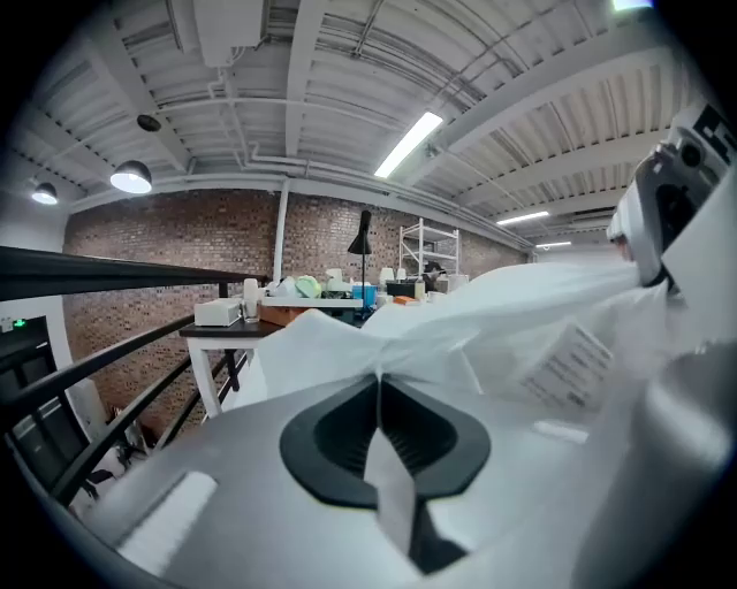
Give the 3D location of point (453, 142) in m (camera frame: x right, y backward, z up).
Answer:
(0.978, -1.639, 1.827)

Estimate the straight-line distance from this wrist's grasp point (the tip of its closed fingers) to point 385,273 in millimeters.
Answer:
2304

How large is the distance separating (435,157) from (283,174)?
7.634ft

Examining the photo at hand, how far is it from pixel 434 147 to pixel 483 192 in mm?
1984

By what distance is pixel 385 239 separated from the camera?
319.9 centimetres

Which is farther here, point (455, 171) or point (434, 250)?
point (434, 250)

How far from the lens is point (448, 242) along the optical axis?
3749 millimetres

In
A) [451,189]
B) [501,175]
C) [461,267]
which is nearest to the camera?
[501,175]

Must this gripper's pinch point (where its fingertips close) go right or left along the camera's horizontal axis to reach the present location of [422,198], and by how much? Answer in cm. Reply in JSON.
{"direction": "right", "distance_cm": 93.7}

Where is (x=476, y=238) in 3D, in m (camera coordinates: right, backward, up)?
(2.802, -4.253, 1.417)

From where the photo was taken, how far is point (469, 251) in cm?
414.8

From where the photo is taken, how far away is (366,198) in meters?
2.990

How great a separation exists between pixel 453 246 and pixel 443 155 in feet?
7.291

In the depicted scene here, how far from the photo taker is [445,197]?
3.639m

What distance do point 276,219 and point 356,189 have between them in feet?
4.871

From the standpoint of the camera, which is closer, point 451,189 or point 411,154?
point 411,154

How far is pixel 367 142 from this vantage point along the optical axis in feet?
6.846

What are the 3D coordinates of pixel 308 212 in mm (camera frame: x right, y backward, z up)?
(-1078, -2637, 1296)

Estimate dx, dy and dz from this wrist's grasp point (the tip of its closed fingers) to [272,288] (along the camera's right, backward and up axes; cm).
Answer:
(-40.2, -51.5, 6.2)

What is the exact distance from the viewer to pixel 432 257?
3.148m

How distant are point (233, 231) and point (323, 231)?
4.725 feet

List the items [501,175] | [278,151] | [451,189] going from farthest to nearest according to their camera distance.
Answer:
[451,189]
[501,175]
[278,151]

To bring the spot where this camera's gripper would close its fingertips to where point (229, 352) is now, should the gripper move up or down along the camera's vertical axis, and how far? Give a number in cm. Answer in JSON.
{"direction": "down", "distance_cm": 40.0}

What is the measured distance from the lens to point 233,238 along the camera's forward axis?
2193 mm

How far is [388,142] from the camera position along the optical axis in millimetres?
2071

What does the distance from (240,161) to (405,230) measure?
2962mm
